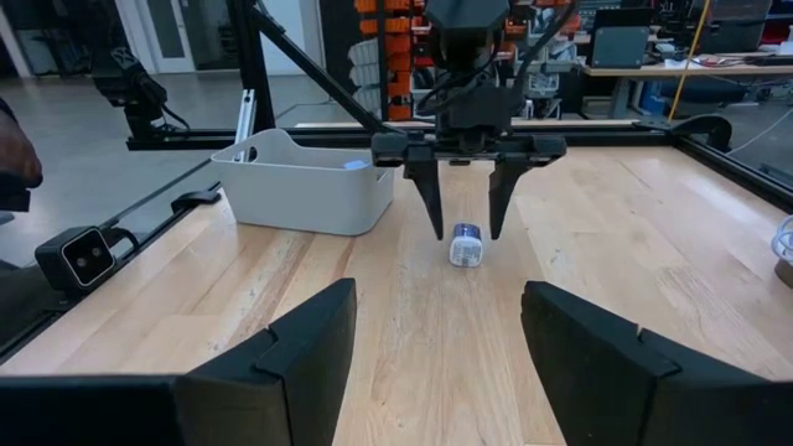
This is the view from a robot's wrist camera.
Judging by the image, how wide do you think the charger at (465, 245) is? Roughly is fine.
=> My estimate is 3 centimetres.
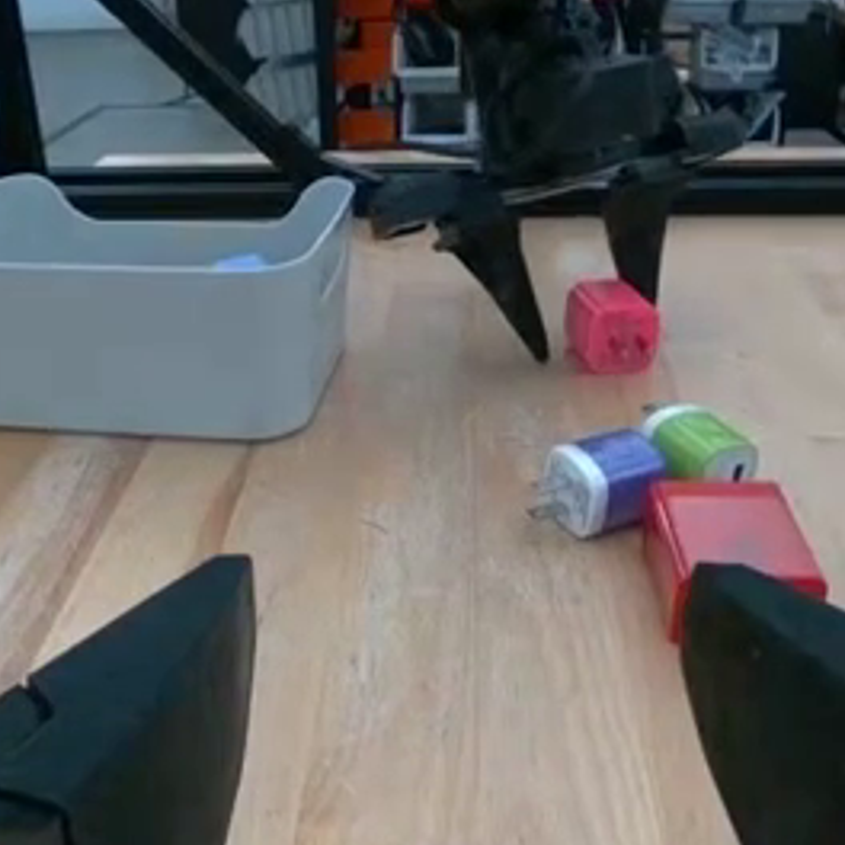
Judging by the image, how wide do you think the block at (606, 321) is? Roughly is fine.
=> My estimate is 5 centimetres.
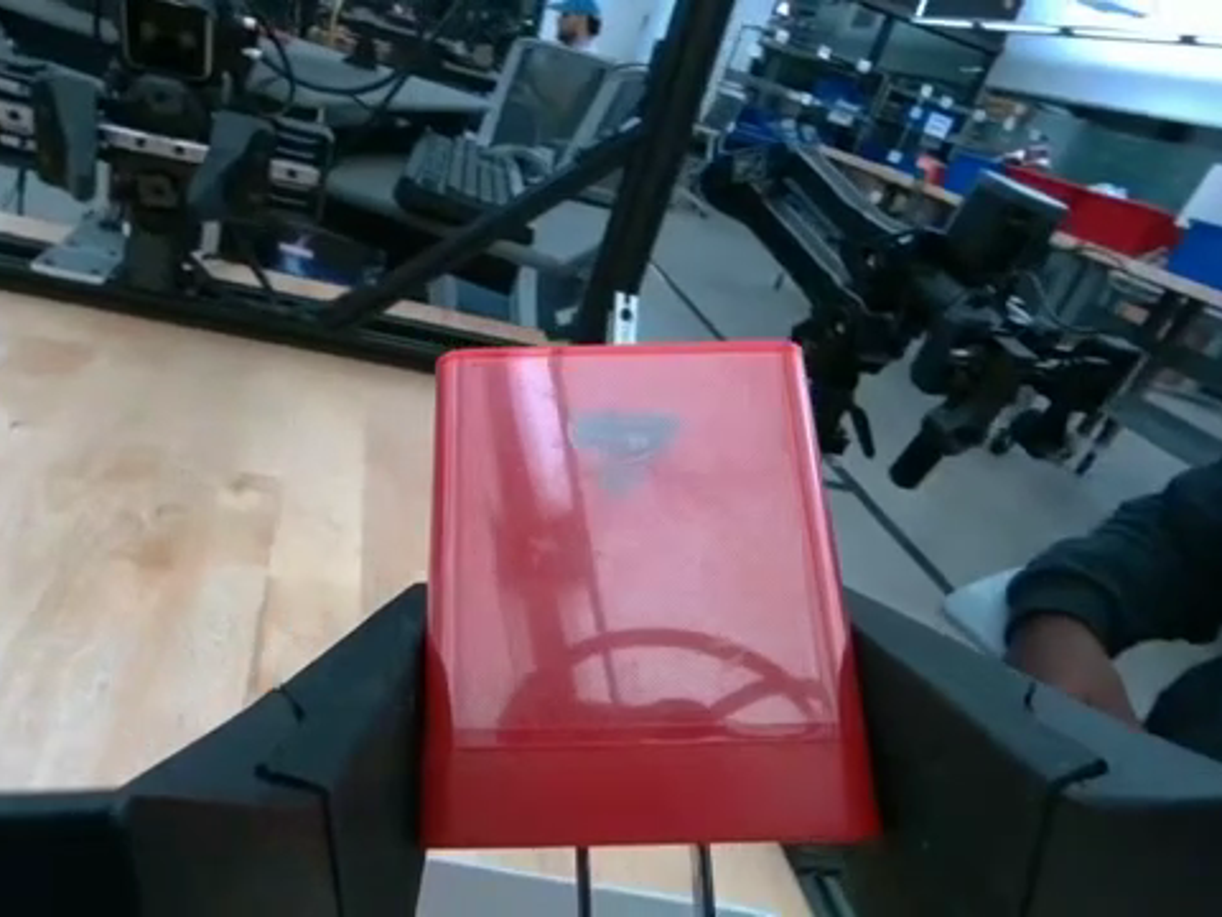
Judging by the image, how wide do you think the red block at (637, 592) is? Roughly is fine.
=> My estimate is 4 centimetres.
